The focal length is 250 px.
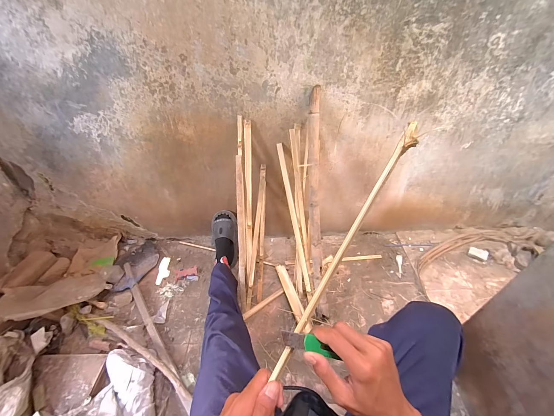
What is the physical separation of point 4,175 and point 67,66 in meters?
0.625

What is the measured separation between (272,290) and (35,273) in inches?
40.97

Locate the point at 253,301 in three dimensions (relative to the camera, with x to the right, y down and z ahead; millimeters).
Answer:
(-101, 407, 1068)

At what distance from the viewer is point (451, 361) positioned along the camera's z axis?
44.5 centimetres

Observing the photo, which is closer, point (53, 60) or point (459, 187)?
point (53, 60)

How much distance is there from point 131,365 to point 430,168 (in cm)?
138.3

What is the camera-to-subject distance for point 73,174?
107.0 centimetres

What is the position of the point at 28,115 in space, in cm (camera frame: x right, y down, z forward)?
(-89.8, -33.5, 89.1)

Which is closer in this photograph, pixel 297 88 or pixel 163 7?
pixel 163 7

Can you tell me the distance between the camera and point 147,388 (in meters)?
0.808

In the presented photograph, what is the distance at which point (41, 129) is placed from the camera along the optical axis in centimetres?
93.2

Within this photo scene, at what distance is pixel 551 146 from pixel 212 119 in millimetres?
1386

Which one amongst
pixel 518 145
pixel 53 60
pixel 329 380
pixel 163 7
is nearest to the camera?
pixel 329 380

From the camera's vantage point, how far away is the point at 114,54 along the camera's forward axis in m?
0.784

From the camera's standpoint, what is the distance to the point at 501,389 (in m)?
0.656

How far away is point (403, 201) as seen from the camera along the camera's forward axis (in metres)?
1.202

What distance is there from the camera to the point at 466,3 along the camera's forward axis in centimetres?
71.7

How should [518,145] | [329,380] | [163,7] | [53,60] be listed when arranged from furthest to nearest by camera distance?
[518,145]
[53,60]
[163,7]
[329,380]

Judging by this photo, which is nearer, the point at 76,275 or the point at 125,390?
the point at 125,390

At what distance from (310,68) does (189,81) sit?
416 millimetres

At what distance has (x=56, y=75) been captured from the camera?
817mm

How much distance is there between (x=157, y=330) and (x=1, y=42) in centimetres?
108.7

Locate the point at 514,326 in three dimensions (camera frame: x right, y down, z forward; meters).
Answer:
(0.603, 0.300, 0.626)
